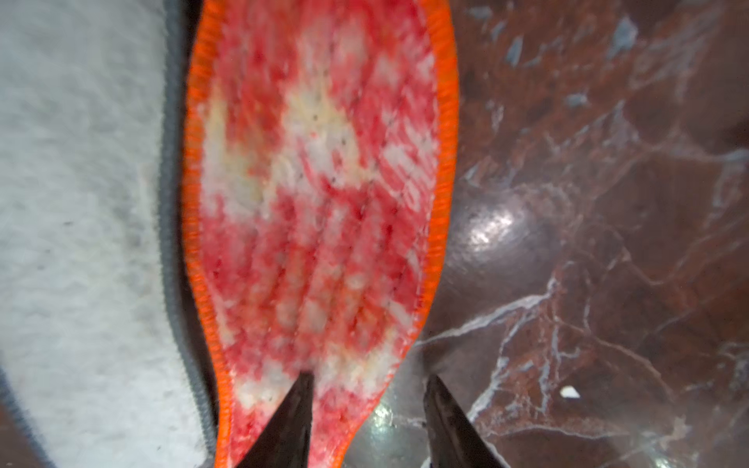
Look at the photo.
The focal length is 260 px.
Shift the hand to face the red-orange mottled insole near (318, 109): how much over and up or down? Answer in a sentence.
That's 1.1 cm left and 8.5 cm up.
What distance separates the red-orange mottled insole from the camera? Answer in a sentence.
It's 5.9 cm away.
